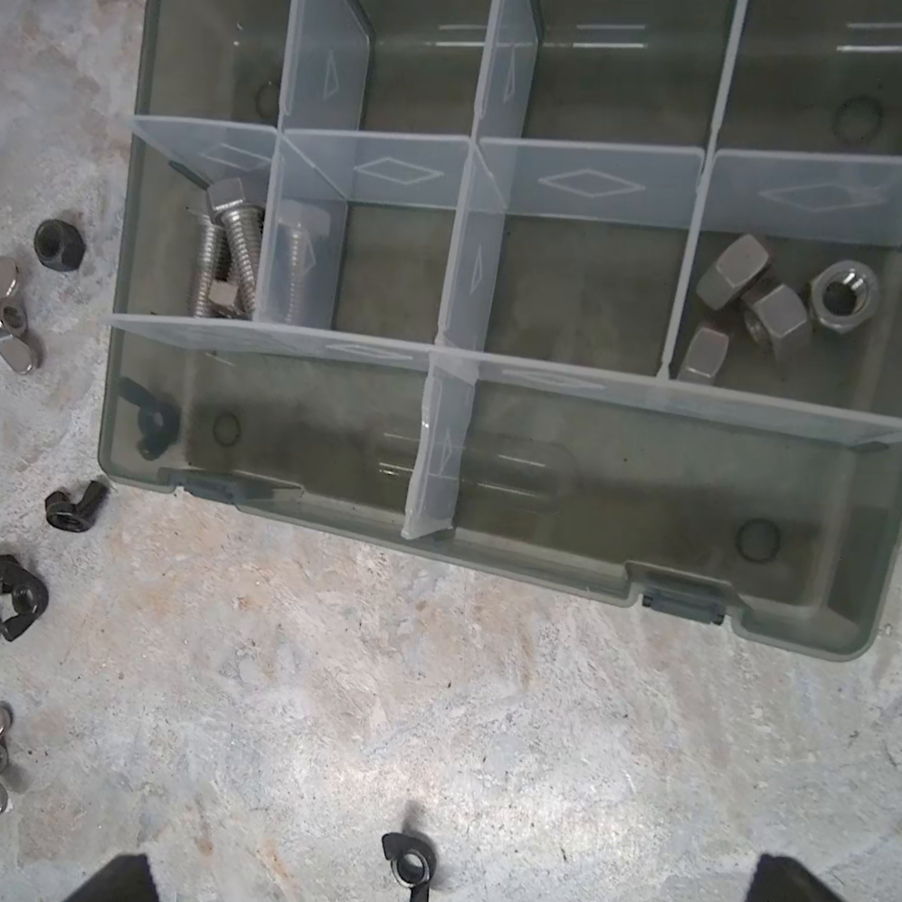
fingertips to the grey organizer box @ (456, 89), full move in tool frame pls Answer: right 7 mm, up 132 mm, forward 243 mm
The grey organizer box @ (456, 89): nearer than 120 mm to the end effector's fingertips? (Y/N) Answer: N
